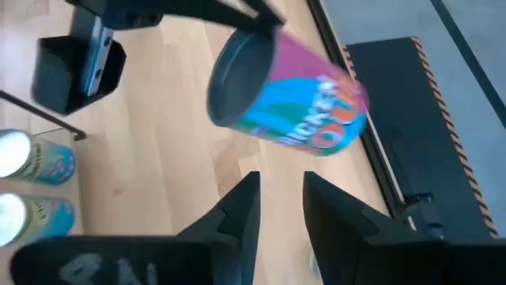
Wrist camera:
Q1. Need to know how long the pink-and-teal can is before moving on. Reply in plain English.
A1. Roughly 10.6 cm at its longest.

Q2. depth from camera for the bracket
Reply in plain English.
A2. Roughly 13.5 cm from the viewpoint.

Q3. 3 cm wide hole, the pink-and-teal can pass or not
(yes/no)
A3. no

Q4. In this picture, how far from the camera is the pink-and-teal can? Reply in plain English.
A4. 13.2 cm.

